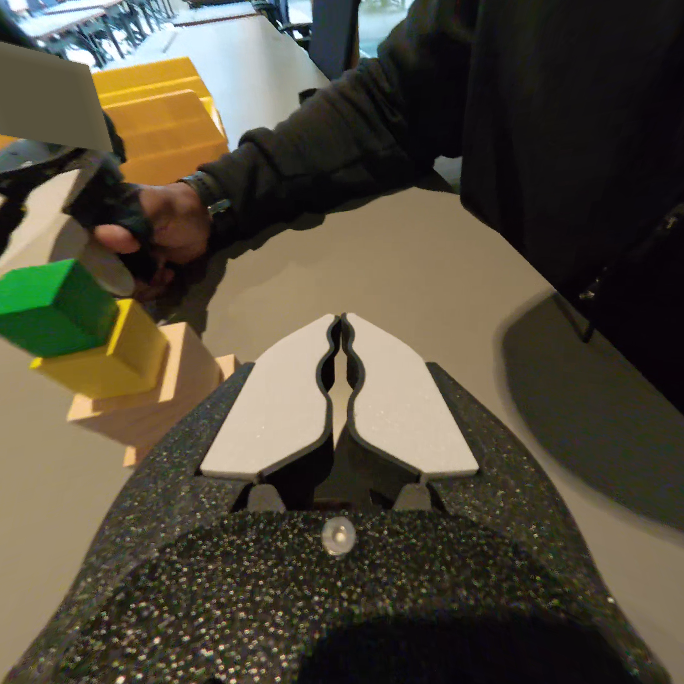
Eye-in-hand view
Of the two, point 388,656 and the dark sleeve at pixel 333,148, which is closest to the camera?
point 388,656
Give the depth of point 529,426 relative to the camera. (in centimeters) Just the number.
17.7
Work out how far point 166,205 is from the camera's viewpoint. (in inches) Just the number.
8.9
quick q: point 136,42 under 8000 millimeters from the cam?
Yes.
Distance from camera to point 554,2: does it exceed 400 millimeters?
No.
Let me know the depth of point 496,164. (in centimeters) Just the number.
26.1
